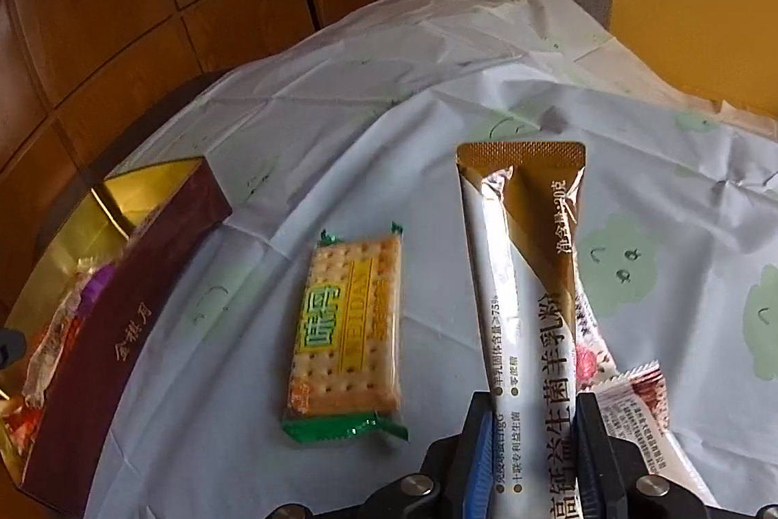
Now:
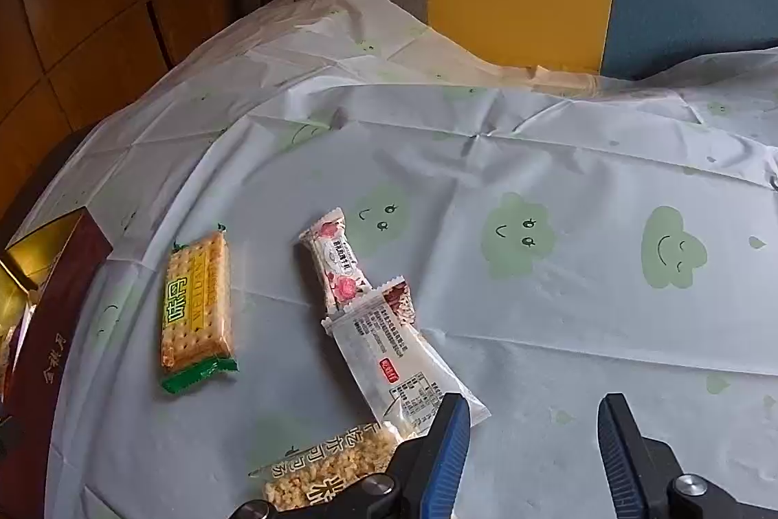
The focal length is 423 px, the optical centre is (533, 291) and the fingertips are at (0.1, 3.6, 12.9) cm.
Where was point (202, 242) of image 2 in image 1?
[366, 243]
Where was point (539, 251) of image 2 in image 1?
out of view
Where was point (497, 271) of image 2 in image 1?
[761, 368]
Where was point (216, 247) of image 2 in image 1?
[387, 256]
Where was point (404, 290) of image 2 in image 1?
[660, 382]
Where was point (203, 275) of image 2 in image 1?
[366, 292]
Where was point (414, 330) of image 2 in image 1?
[673, 440]
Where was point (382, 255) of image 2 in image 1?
[624, 318]
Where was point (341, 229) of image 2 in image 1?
[576, 271]
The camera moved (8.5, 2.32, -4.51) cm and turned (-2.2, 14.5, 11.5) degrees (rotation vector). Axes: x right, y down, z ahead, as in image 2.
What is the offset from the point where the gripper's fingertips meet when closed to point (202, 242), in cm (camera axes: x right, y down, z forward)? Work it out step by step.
Same point in image 1: (366, 243)
Lens distortion: too large to triangulate
Depth by eye ≈ 21.5 cm
Right of the camera ≈ -21.8 cm
Down from the camera ≈ -3.3 cm
From the fingertips = (right, down, depth) - fingertips = (-21.8, -3.3, 21.5) - (0.1, 3.6, 12.9) = (-21.9, -6.9, 8.6) cm
If I closed now, would that point be between the fingertips? no
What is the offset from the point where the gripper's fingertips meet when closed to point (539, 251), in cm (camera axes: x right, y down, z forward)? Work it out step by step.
Same point in image 1: out of view, so can't triangulate
Depth by eye ≈ 25.3 cm
Right of the camera = (x - centre x) · depth / focal length = (539 - 533) · 25.3 / 423 = 0.4 cm
Down from the camera = (y - centre y) · depth / focal length = (251 - 291) · 25.3 / 423 = -2.4 cm
From the fingertips = (right, down, depth) - fingertips = (0.4, -2.4, 25.3) - (0.1, 3.6, 12.9) = (0.3, -6.0, 12.4) cm
If I closed now, would that point be between the fingertips? no
